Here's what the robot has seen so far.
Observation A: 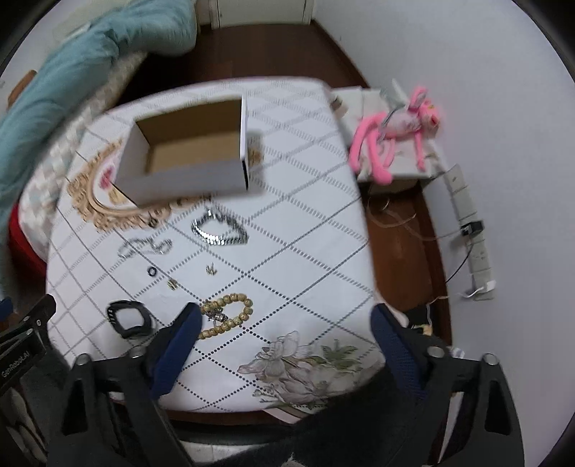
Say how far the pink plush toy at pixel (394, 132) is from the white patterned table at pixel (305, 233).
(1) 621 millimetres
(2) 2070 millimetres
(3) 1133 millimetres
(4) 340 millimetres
1
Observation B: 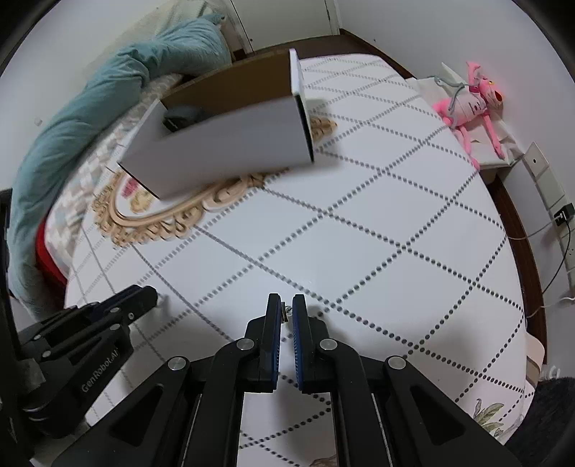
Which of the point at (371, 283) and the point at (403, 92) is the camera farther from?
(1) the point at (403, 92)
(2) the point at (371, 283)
1
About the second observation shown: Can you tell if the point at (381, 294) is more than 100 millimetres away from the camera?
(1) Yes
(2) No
1
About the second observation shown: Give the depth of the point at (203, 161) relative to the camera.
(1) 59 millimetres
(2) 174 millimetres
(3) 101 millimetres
2
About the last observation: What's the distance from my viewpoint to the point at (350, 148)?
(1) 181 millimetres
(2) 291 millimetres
1
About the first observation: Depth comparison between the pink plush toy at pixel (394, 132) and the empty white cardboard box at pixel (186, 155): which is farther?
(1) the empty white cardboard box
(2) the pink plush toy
2
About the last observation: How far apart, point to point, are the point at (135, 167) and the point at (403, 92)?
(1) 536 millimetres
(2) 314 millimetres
2
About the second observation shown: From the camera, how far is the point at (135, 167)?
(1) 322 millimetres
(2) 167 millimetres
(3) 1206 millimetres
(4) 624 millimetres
2
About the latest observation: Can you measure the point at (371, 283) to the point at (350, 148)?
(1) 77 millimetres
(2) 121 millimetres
2
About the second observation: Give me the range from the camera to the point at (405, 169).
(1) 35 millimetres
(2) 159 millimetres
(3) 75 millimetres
2
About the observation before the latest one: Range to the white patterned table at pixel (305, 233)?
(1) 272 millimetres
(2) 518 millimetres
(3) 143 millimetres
1
